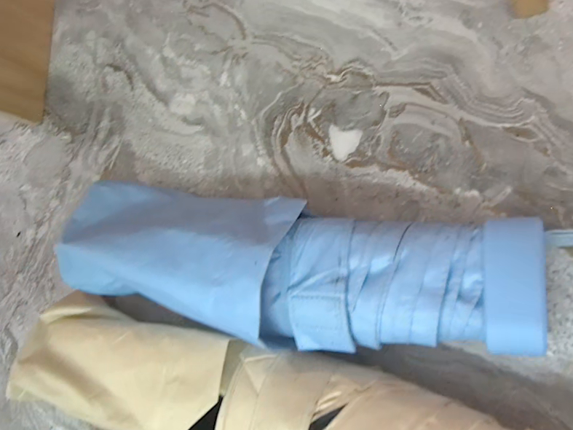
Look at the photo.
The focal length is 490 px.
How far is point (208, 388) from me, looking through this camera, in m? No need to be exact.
0.24
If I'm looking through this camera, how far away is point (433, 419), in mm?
194
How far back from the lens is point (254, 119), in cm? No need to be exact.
31
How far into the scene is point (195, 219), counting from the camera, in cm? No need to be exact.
26
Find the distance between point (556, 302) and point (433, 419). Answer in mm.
73
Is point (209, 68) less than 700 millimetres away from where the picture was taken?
yes
